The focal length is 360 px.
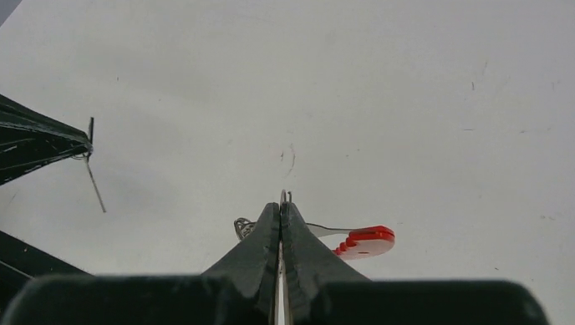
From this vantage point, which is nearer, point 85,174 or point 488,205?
point 488,205

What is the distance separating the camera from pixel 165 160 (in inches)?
19.84

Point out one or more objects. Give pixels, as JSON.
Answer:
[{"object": "red tag", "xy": [363, 242]}]

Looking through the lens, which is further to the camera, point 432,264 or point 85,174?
point 85,174

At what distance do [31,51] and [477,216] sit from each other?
29.44 inches

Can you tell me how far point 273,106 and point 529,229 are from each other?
35.2 cm

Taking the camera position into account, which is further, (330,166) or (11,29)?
(11,29)

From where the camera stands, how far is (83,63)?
595 mm

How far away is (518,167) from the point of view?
0.442 meters

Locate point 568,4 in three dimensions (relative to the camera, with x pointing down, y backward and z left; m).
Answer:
(-0.229, -0.524, -0.408)

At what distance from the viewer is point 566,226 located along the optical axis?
41.0 cm

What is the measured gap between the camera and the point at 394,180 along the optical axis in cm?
45.5

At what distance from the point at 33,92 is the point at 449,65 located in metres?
0.651

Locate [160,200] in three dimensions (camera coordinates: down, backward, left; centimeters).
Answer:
(5.2, -48.1, 17.0)

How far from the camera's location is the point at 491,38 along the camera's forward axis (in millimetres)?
517

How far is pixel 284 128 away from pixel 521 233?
1.033 feet

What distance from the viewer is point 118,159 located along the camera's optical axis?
514 mm

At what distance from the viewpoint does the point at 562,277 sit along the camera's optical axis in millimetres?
390
